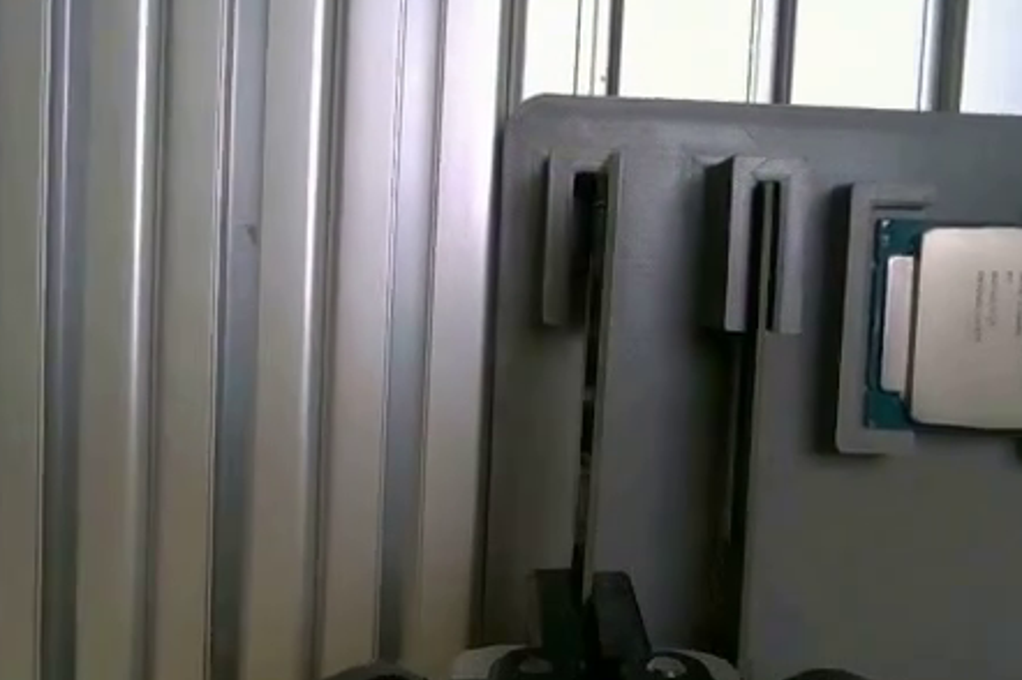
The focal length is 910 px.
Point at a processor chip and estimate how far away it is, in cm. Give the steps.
Pixel: (993, 327)
Edges: (989, 429), (998, 228)
Size in the image = sqrt((998 - 989)^2 + (429 - 228)^2) = 201 px
Real size ≈ 4.2 cm
Distance = focal length * real size / size in the image = 910 * 4.2 / 201 = 19.0 cm
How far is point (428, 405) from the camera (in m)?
0.21
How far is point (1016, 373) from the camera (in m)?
0.19
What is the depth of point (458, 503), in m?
0.21
